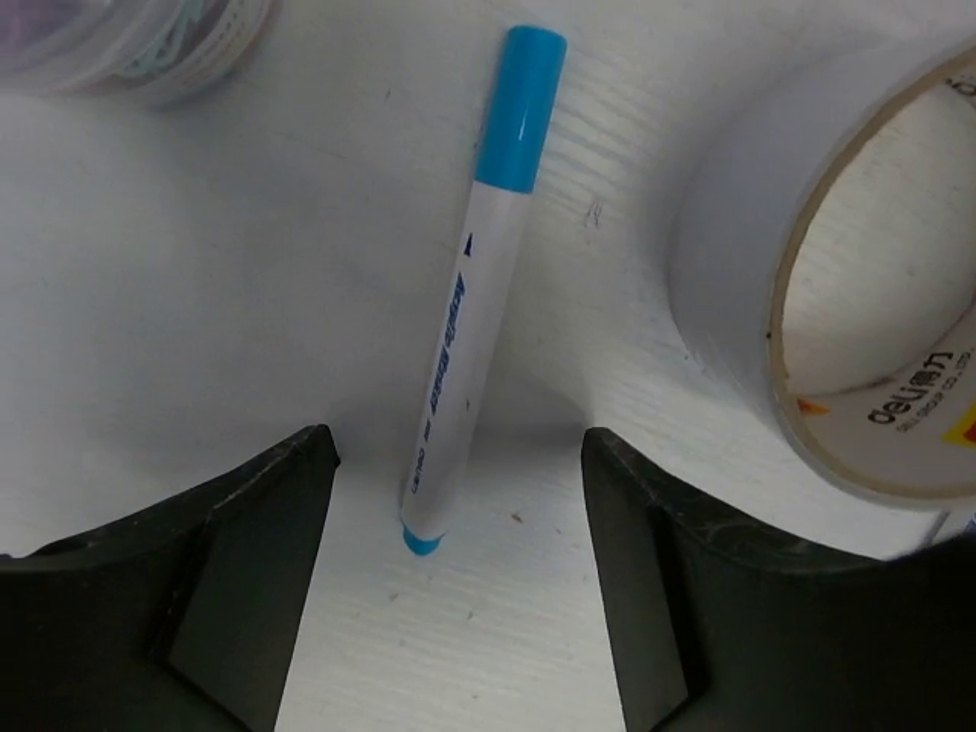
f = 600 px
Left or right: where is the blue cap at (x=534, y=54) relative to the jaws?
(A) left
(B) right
B

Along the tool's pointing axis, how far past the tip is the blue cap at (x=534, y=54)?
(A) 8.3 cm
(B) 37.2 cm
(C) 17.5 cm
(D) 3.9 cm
D

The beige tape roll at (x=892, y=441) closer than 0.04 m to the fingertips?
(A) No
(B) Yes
A

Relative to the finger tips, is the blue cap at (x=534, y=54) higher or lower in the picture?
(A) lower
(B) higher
B

